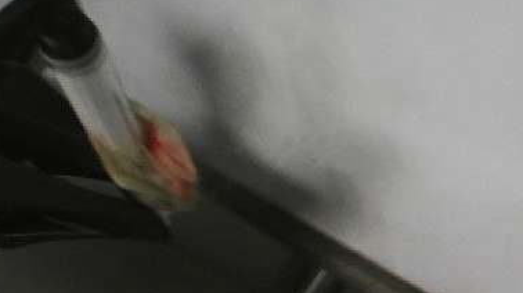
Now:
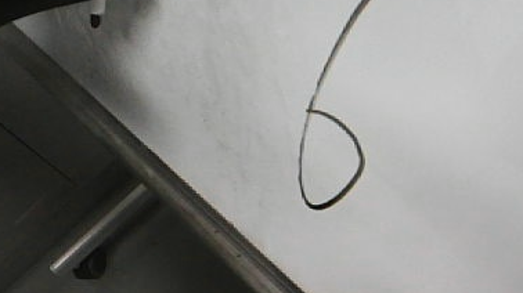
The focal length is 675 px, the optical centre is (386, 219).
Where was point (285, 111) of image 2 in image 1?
[374, 112]
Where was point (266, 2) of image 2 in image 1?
[330, 7]
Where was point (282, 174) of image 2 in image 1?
[389, 183]
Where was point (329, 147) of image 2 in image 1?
[425, 133]
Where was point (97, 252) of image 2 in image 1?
out of view
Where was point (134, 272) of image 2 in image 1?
out of view
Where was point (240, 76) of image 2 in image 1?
[326, 96]
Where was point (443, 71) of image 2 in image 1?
out of view
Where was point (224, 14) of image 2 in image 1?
[298, 39]
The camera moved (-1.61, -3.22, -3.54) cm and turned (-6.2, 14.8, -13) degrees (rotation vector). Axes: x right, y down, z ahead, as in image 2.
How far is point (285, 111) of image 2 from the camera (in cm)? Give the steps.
In image 1: (374, 112)
Lens distortion: small
Corrected for the turn = (374, 112) rotated by (6.2, -14.8, 13) degrees = (229, 10)
Disparity in y = 10 - 111 = -101 px
Pixels from centre = 10 - 219 = -209 px
Depth = (focal length · move down - pixels from centre · move ahead) / disparity = (675 · (-3.22) - (-209) · (-3.54)) / (-101) = (-2173.5 - 739.86) / (-101) = -2913.36 / (-101) = 28.8 cm
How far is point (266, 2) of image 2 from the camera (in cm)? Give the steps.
In image 1: (330, 7)
Lens distortion: small
Corrected for the turn = (330, 7) rotated by (6.2, -14.8, 13) degrees = (206, -118)
Disparity in y = -118 - 2 = -120 px
Pixels from centre = -118 - 219 = -337 px
Depth = (focal length · move down - pixels from centre · move ahead) / disparity = (675 · (-3.22) - (-337) · (-3.54)) / (-120) = (-2173.5 - 1192.98) / (-120) = -3366.48 / (-120) = 28.1 cm
